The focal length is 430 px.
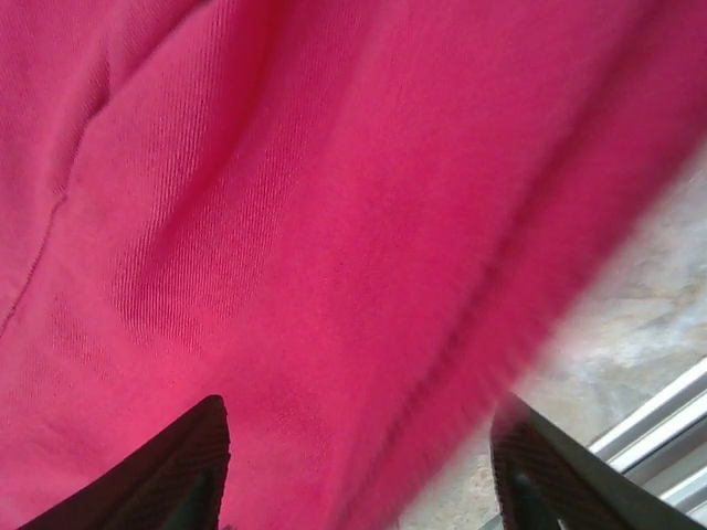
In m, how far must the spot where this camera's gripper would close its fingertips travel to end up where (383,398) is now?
0.118

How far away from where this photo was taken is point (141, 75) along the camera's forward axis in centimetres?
17.0

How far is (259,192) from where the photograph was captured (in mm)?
188

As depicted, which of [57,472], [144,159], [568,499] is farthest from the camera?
[57,472]

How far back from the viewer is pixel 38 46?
176mm

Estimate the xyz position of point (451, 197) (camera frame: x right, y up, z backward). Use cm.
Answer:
(4.1, 3.0, -18.0)

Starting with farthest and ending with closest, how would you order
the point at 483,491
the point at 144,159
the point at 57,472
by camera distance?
the point at 57,472
the point at 483,491
the point at 144,159

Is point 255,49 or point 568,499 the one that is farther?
point 255,49

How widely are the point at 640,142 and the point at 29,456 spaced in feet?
1.160

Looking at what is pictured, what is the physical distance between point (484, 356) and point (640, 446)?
0.090 metres

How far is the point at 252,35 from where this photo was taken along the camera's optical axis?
15.9 centimetres

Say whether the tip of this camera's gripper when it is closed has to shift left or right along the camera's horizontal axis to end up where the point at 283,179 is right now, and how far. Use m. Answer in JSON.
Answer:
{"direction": "left", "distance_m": 0.031}

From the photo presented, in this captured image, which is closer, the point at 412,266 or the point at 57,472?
the point at 412,266

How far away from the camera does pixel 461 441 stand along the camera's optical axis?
0.215m

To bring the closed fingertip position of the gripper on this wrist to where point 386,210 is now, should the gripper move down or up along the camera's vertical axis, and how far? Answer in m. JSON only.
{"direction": "up", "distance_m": 0.058}

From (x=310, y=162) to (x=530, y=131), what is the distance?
0.088m

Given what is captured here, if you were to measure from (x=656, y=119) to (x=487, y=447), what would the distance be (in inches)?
6.37

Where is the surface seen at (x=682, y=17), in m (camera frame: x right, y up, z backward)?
(0.112, 0.086, -0.146)

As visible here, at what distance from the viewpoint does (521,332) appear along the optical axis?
193mm

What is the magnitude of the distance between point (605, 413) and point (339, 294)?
0.450 ft

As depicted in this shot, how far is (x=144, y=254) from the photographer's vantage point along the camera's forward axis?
19.5 cm

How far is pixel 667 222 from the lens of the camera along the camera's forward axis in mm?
171

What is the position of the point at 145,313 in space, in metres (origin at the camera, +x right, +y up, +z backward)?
(-0.101, -0.021, -0.210)

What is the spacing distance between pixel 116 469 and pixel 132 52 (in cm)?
16.6

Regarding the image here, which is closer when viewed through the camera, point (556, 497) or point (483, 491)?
point (556, 497)

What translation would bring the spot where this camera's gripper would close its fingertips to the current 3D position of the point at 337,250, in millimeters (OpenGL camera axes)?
(-8, 41, -99)

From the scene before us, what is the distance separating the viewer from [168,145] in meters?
0.173
